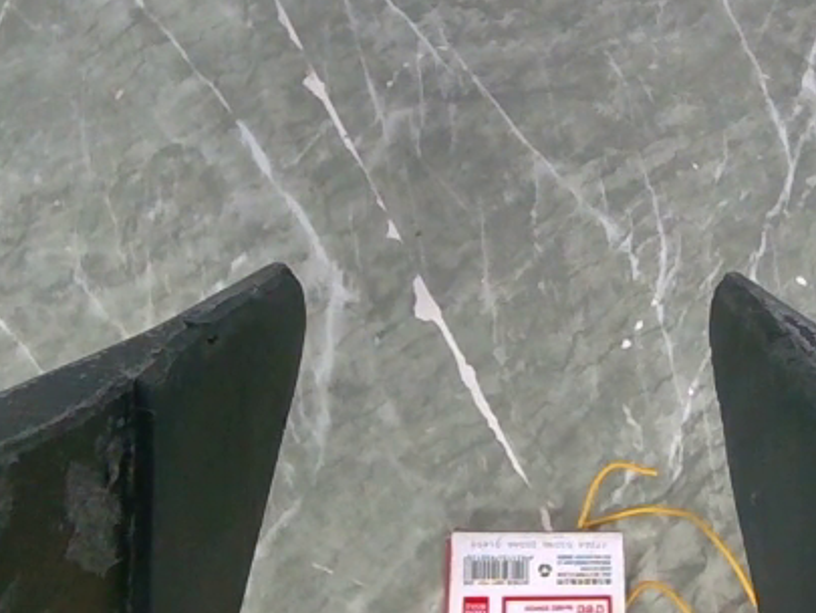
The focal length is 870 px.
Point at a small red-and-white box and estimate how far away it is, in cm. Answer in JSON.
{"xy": [532, 581], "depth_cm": 33.6}
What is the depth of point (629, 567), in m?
0.360
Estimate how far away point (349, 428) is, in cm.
36.4
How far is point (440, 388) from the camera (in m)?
0.376
